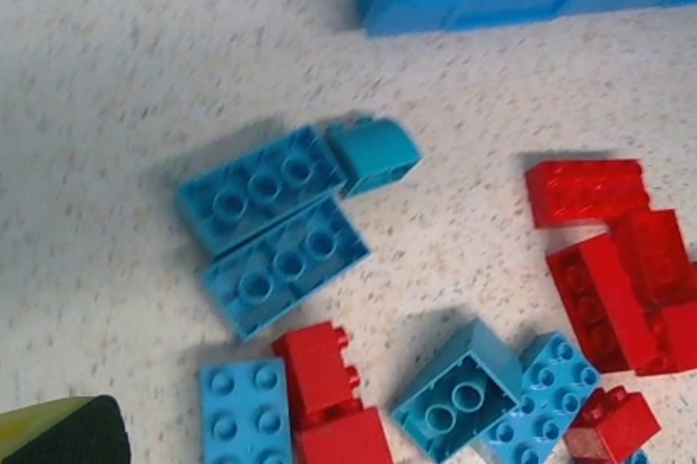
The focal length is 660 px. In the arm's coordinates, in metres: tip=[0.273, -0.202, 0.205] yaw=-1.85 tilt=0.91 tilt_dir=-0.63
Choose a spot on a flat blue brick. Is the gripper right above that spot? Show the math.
Flat blue brick: at (248, 449)
Spot straight below the gripper: (251, 436)
Error right in the picture ≈ -0.001 m
Error up in the picture ≈ -0.005 m
Picture right, in the arm's axes = (cos(yaw), sin(yaw)) = (cos(-1.85), sin(-1.85)) = (-0.276, -0.961)
Picture up, in the arm's axes = (-sin(yaw), cos(yaw)) = (0.961, -0.276)
Move = error right × picture right + error up × picture up = -0.001 × (-0.276, -0.961) + (-0.005) × (0.961, -0.276) = (-0.005, 0.002) m
Target = tip + move = (0.273, -0.202) + (-0.005, 0.002) = (0.268, -0.200) m
Length of the move = √((-0.005)² + 0.002²) = 0.005 m
Lined up (within 0.02 m)? 0.005 < 0.02, so yes
